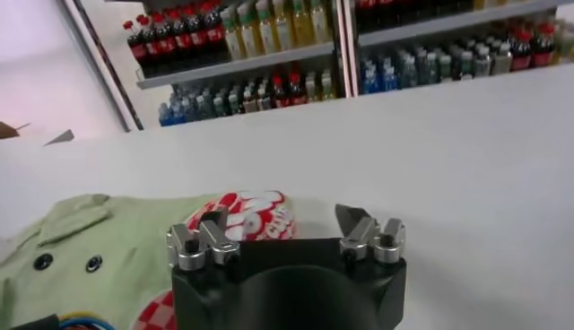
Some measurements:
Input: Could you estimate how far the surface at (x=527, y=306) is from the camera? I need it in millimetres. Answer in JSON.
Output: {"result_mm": 169}
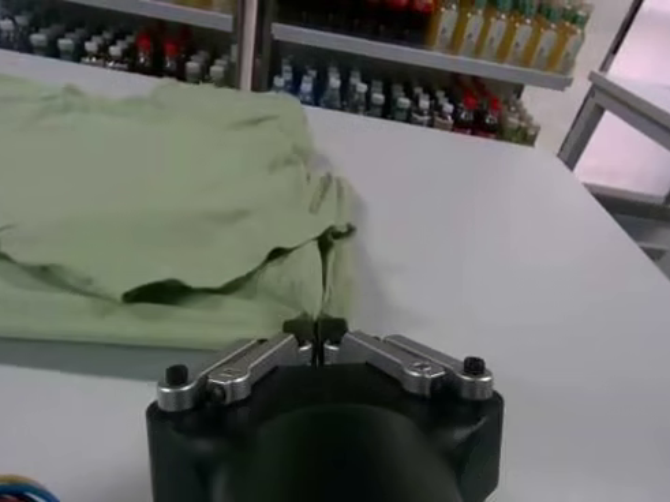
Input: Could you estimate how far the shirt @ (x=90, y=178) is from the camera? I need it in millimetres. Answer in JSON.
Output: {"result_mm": 334}
